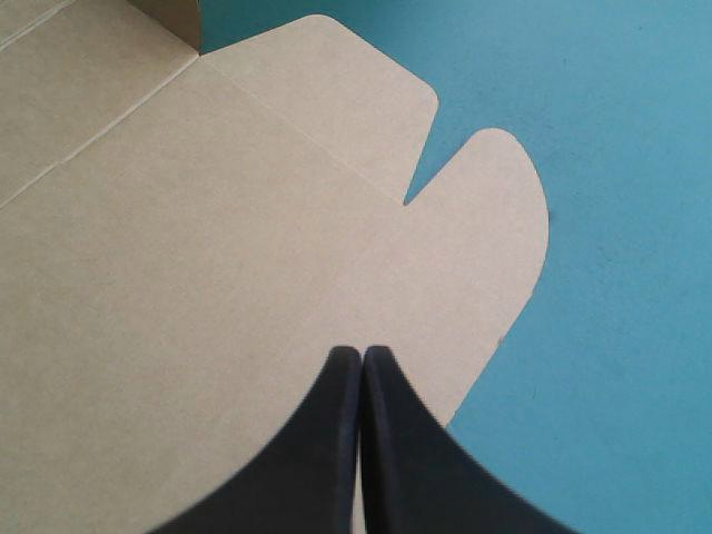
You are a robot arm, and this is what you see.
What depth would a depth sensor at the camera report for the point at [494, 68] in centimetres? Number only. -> 43
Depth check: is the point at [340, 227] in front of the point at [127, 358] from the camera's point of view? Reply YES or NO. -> NO
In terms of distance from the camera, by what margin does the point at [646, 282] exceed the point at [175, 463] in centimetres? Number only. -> 8
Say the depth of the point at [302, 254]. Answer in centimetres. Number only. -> 34
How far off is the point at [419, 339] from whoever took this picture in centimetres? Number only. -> 33
